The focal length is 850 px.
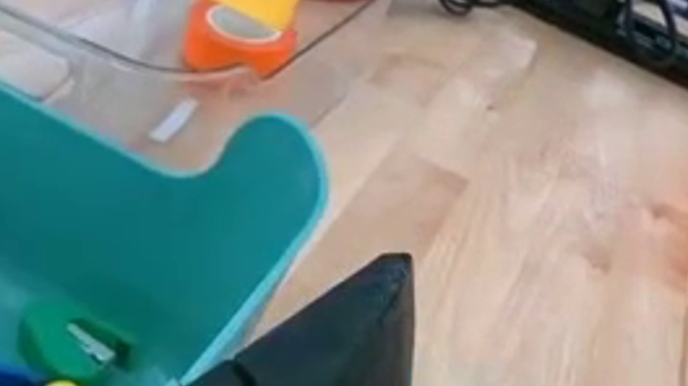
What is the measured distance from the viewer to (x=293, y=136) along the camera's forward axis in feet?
0.861

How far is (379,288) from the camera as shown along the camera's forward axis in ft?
0.310

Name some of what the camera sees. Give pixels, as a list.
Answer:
- orange-red tape roll [235, 37]

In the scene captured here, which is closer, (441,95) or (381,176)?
(381,176)

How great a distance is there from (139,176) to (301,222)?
79 millimetres

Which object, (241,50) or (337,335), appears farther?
(241,50)

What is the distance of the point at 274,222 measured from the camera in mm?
265

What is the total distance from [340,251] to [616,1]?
1.366ft

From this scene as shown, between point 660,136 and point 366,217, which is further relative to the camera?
point 660,136

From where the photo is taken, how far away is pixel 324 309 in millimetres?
90

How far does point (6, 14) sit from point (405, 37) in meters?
0.337

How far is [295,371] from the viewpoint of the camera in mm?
76

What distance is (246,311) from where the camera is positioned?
20.0cm

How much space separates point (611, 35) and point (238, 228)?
0.495 meters

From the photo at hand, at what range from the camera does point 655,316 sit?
1.406 ft

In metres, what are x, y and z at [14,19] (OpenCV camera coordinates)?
(-0.109, -0.059, 0.306)

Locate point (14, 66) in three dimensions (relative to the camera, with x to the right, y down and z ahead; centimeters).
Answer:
(-11.1, -4.4, 31.3)

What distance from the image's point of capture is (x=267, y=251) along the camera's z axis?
268 millimetres
